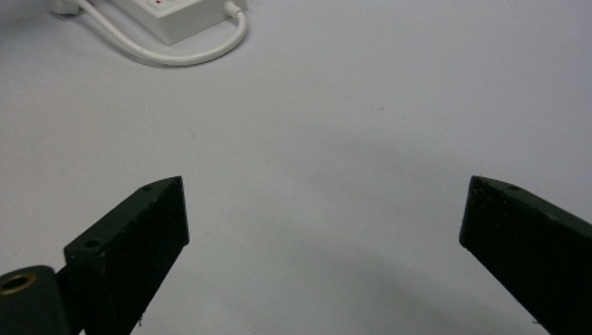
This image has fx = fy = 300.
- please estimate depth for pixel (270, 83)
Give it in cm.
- 21.5cm.
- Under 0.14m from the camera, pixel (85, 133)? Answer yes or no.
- No.
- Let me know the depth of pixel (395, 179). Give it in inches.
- It's roughly 6.2in from the lens.
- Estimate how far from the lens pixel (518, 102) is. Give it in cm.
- 18.6cm, roughly.
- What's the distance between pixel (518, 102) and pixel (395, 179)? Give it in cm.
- Roughly 10.1cm in a straight line.
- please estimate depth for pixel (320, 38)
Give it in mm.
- 246mm, roughly.
